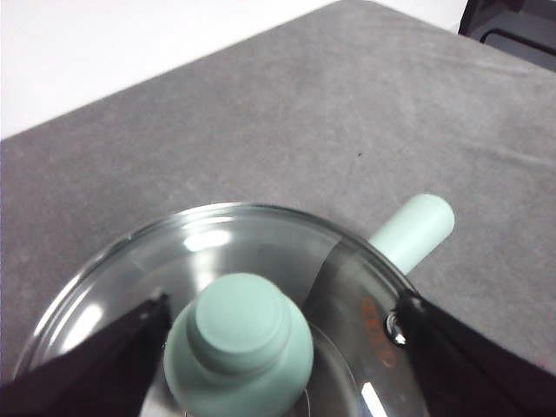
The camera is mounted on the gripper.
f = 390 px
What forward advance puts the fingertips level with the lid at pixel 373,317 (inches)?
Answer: 1.3 inches ahead.
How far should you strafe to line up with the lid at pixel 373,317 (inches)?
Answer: Estimate: 1.4 inches to the right.
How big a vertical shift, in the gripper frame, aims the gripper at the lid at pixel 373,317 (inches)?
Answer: Just 1.1 inches down.
